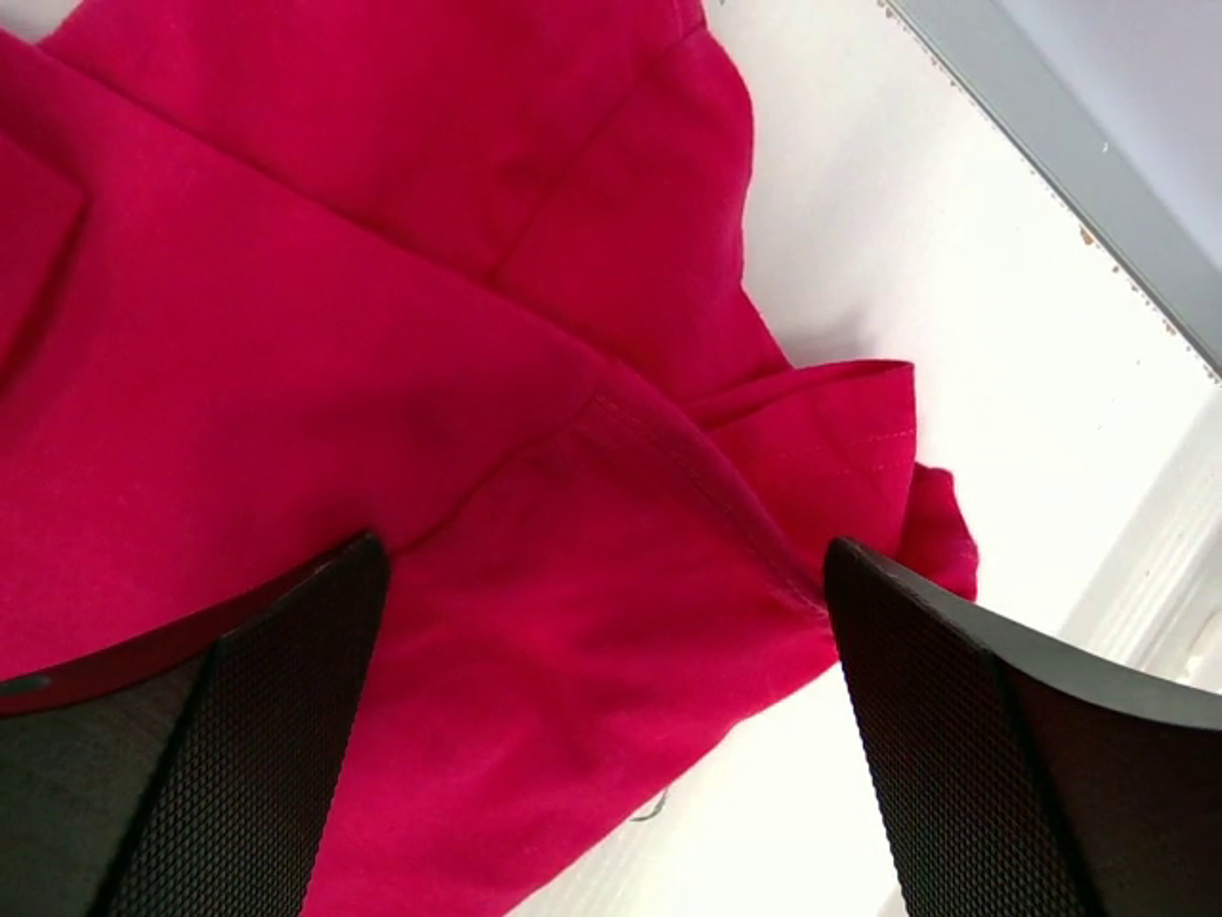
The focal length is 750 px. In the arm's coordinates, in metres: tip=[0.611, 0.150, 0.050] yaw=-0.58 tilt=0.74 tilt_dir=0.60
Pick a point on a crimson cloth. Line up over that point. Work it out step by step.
Crimson cloth: at (384, 266)
Where the gripper would land: (588, 537)
Gap right in the image ≈ -0.038 m
Gap up in the image ≈ 0.054 m
Image right, in the arm's axes = (cos(yaw), sin(yaw)) = (cos(-0.58), sin(-0.58)) = (0.836, -0.548)
Image up, in the arm's axes = (-sin(yaw), cos(yaw)) = (0.548, 0.836)
Move = gap right × image right + gap up × image up = -0.038 × (0.836, -0.548) + 0.054 × (0.548, 0.836) = (-0.002, 0.066) m
Goal = tip + move = (0.611, 0.150) + (-0.002, 0.066) = (0.609, 0.216) m
Length of the move = √((-0.002)² + 0.066²) = 0.066 m
Lined up before moving (within 0.02 m)? 0.066 ≥ 0.02, so no
